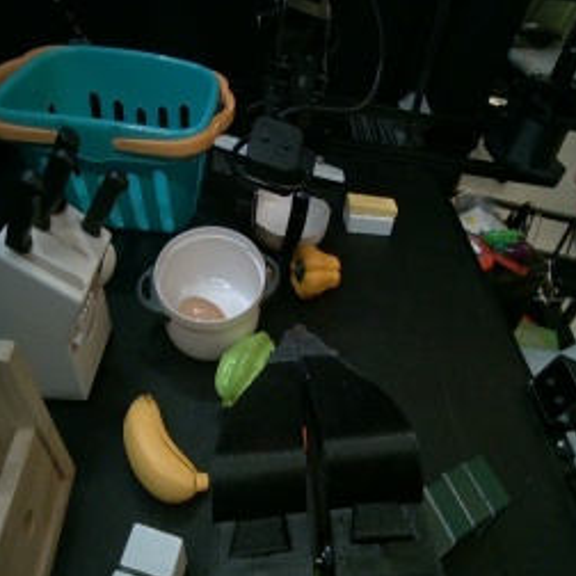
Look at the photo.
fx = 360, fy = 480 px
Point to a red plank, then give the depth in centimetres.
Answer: not visible
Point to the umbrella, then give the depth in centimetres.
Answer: can't see any umbrella
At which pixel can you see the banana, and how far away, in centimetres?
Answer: (156, 451), 27 cm
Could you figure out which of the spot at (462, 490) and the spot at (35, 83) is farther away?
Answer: the spot at (35, 83)
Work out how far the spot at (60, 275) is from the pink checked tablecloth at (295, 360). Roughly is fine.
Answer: no pink checked tablecloth in this image
